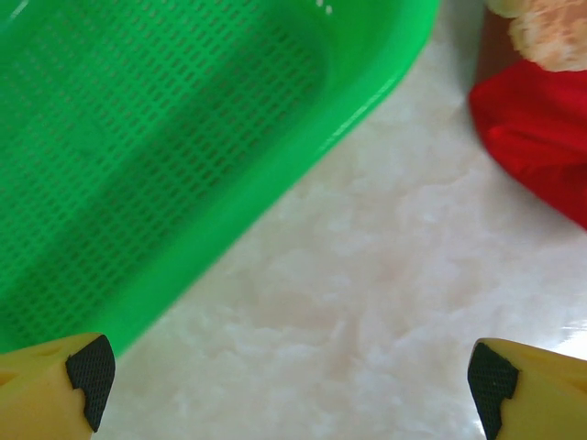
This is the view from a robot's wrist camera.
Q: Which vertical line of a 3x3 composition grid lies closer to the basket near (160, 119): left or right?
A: left
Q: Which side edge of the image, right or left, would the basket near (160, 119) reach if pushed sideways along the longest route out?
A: right
